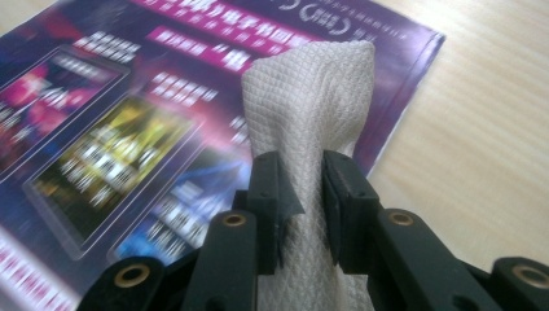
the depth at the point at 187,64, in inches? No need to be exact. About 6 inches.
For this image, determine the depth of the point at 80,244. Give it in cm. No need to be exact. About 11 centimeters.
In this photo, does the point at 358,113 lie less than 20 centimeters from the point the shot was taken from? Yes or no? Yes.
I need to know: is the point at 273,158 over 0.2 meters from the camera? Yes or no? No.
